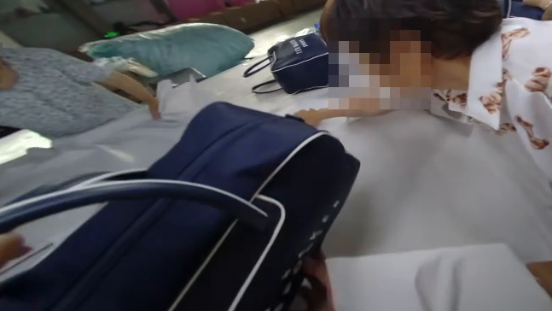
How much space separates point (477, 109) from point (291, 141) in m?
0.242

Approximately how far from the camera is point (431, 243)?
520 mm

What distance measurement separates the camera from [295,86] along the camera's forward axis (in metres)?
1.133

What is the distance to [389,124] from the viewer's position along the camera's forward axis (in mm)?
768

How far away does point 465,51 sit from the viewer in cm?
23.9

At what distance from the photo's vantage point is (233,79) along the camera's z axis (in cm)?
146.2

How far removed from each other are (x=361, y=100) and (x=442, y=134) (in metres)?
0.270

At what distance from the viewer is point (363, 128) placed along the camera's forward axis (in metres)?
0.809

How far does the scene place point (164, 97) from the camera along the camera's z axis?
1.368m

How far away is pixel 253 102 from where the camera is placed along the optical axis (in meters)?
1.353

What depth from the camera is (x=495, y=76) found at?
0.237 meters

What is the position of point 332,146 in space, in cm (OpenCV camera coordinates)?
(7.2, -1.1, 37.0)

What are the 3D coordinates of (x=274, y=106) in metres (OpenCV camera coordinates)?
(-0.019, -0.276, 1.241)

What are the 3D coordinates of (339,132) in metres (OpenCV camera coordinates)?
(0.184, -0.083, 0.842)
